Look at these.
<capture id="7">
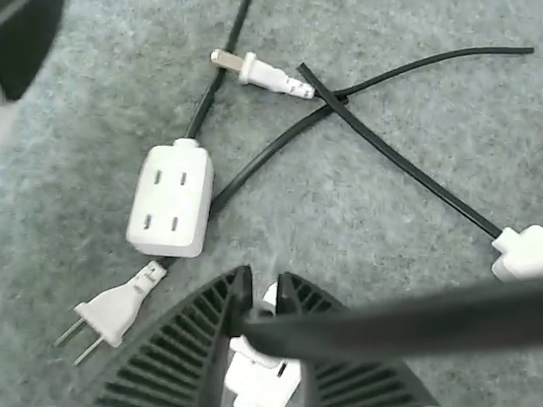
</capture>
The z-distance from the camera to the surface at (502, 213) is 0.22 meters.
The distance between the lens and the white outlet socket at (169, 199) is 0.20 meters.
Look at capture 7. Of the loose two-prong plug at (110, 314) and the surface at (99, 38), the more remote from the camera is the surface at (99, 38).
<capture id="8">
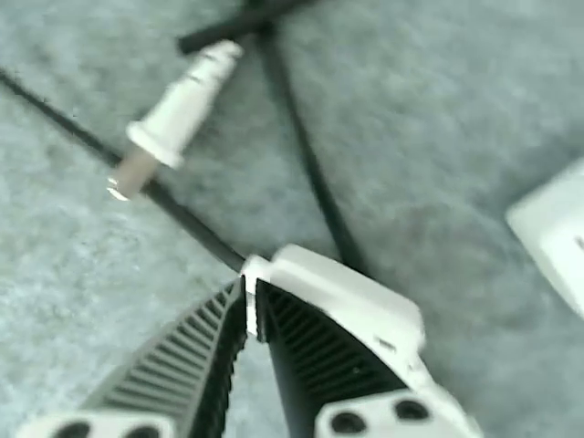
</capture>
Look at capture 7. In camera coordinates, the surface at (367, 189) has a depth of 0.23 meters.
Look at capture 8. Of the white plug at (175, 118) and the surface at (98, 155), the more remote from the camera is the surface at (98, 155).
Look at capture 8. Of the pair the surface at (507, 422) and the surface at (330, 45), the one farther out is the surface at (507, 422).
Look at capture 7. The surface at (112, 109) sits 0.24 meters from the camera.
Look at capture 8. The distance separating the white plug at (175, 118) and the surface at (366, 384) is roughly 0.08 meters.
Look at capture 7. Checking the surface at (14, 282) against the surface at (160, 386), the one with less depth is the surface at (160, 386).
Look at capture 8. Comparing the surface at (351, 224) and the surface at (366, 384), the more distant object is the surface at (351, 224).
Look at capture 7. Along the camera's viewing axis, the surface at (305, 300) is 0.12 meters out.
